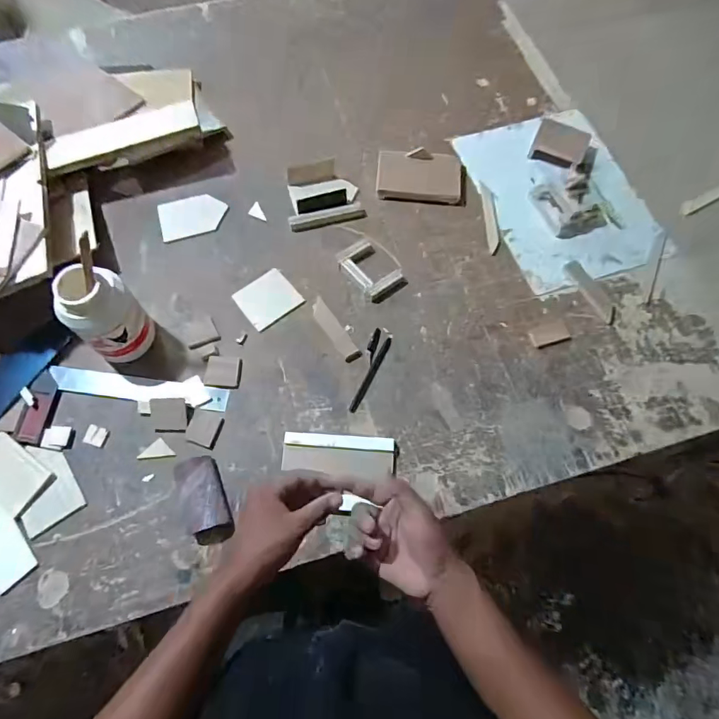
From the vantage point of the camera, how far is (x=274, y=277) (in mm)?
756

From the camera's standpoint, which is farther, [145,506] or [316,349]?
[316,349]

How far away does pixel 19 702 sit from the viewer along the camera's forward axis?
1.144 meters

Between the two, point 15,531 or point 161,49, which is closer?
point 15,531

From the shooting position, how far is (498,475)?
66.9 cm

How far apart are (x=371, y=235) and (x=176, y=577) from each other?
61.8cm

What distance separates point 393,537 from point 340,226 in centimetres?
54.2

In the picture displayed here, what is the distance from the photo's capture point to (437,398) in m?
0.710

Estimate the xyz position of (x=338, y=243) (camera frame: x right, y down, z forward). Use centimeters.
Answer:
(-4.0, -20.0, 80.1)

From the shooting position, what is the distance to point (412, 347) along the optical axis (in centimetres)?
73.7

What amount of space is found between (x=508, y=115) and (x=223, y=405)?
2.606 ft

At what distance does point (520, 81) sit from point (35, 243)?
94.2cm

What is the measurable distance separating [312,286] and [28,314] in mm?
454

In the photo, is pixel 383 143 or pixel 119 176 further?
pixel 383 143

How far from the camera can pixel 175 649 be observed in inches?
14.45

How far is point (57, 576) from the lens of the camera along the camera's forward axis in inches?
22.70

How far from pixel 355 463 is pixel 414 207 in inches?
18.69

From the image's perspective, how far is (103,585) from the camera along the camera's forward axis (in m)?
0.574

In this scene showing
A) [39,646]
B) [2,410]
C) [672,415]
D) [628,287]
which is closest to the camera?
[39,646]

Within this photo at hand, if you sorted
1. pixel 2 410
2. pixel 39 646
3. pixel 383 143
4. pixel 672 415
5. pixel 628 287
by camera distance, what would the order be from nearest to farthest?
pixel 39 646 < pixel 2 410 < pixel 672 415 < pixel 628 287 < pixel 383 143

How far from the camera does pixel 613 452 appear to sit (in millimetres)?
687

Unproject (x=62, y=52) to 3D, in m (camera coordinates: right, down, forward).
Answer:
(-0.766, -0.788, 1.148)

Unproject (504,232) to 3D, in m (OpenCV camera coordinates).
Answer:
(0.249, -0.220, 0.832)
